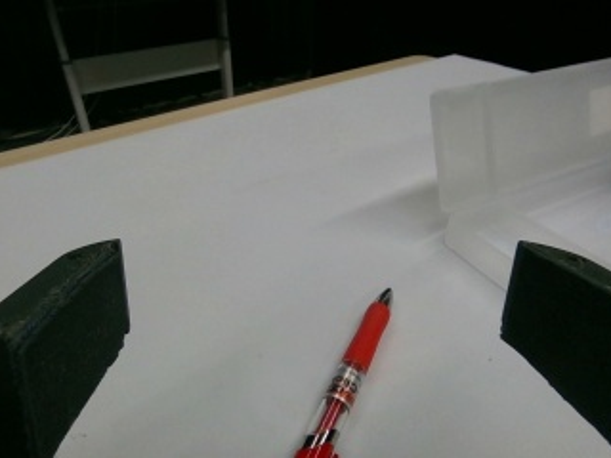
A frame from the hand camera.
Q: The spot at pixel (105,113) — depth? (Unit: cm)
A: 231.5 centimeters.
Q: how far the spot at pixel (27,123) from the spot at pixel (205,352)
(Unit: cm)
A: 250.3 centimeters.
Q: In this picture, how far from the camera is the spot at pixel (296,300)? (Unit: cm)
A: 22.7 centimeters.
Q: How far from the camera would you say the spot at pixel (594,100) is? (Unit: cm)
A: 31.0 centimeters.
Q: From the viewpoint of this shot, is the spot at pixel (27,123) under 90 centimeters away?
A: No.
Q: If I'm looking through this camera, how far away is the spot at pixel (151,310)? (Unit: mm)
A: 218 millimeters.
